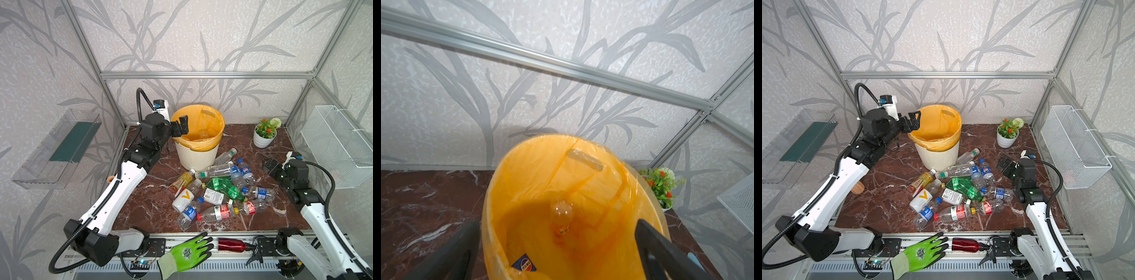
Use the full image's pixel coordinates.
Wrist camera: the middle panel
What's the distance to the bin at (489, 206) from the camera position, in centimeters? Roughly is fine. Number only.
18
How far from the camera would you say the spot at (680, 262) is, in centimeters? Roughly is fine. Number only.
6
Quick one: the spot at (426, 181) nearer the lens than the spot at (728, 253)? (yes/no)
yes
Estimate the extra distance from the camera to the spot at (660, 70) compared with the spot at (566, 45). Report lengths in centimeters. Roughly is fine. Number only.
13
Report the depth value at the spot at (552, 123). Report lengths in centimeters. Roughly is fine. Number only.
54
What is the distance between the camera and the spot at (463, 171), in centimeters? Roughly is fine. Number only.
51
